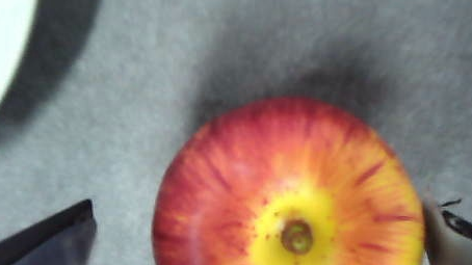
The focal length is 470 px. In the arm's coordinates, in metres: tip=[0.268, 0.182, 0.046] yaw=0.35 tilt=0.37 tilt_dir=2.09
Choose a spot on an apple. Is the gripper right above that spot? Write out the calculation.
Apple: at (291, 233)
Going straight down, the gripper lands at: (262, 213)
Offset right in the image ~ 0.009 m
Offset up in the image ~ 0.001 m
Image right, in the arm's axes = (cos(yaw), sin(yaw)) = (cos(0.35), sin(0.35)) = (0.939, 0.343)
Image up, in the arm's axes = (-sin(yaw), cos(yaw)) = (-0.343, 0.939)
Move = offset right * image right + offset up * image up = 0.009 * (0.939, 0.343) + 0.001 * (-0.343, 0.939) = (0.008, 0.004) m
Goal = tip + move = (0.268, 0.182) + (0.008, 0.004) = (0.276, 0.186) m
Length of the move = sqrt(0.008**2 + 0.004**2) = 0.009 m
Lined up (within 0.02 m)? 0.009 < 0.02, so yes
